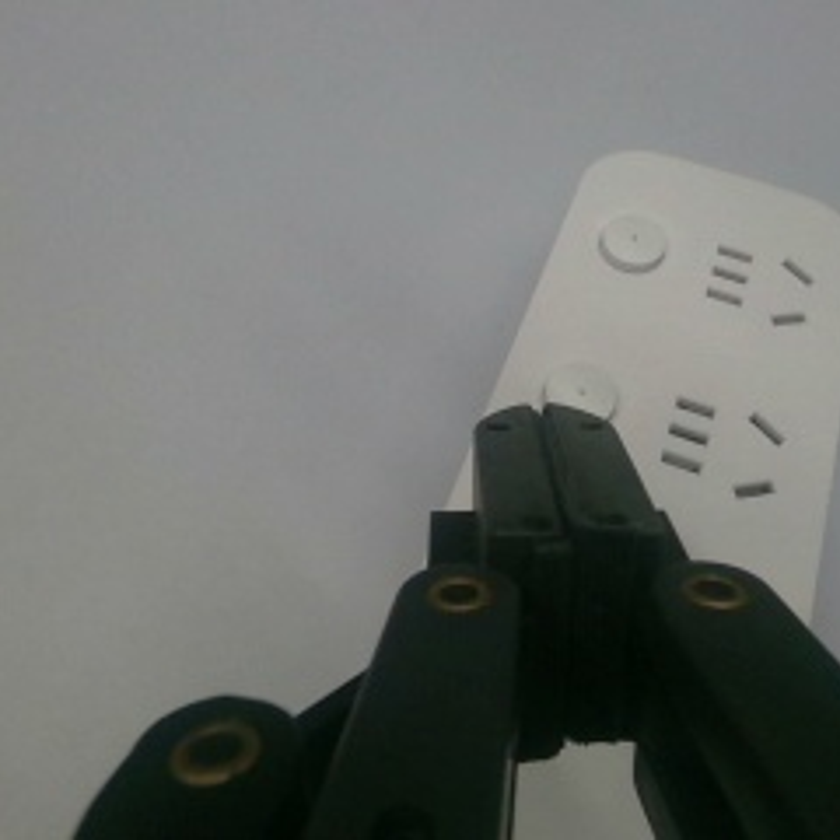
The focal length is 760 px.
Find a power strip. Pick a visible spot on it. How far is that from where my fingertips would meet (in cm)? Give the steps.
Where the fingertips would meet: at (514, 463), depth ≈ 11.2 cm
Power strip: at (684, 337), depth ≈ 15.7 cm
Ahead = object depth - fingertip depth = 15.7 - 11.2 = 4.5 cm
Right of the fingertips ≈ 3.9 cm
Down from the fingertips ≈ -2.3 cm
Distance = sqrt(ahead^2 + right^2 + down^2) = sqrt(4.5^2 + 3.9^2 + (-2.3)^2) = 6.4 cm
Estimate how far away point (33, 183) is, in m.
0.212
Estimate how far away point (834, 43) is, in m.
0.259
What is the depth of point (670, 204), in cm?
17.5
